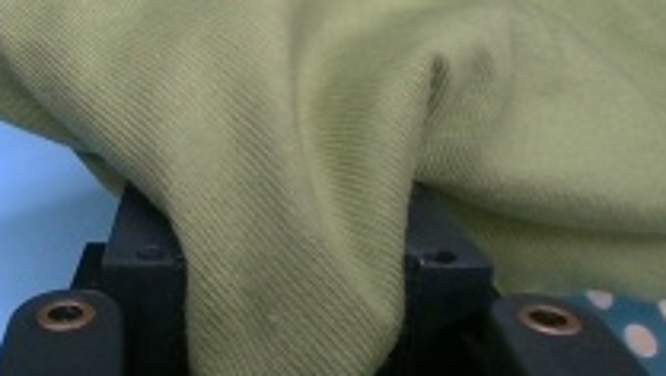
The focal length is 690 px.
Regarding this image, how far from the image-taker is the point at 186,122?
0.078m

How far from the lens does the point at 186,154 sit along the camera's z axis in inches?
2.99

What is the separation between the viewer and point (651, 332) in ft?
0.620

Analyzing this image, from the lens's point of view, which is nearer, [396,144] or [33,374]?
[33,374]

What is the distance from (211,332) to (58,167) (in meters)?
0.217

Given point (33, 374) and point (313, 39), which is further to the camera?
point (313, 39)

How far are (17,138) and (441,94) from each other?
234mm

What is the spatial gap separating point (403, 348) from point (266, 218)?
0.072 ft

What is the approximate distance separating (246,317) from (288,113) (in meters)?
0.024

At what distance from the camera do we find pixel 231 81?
0.081 m

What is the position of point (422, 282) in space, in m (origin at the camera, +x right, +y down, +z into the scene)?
(0.009, 0.010, 0.078)

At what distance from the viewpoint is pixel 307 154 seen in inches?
3.14

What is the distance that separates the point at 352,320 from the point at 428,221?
0.063ft

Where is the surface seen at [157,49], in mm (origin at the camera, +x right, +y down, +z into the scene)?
(-22, -17, 84)

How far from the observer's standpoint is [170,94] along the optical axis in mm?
79

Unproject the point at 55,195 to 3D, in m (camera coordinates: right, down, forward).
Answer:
(-0.109, 0.003, 0.258)

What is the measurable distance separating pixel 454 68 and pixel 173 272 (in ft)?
0.141

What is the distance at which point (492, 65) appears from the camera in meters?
0.093

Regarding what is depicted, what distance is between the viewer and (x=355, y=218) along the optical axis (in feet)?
0.254

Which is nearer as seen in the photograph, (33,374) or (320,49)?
(33,374)

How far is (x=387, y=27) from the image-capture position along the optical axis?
0.317 feet
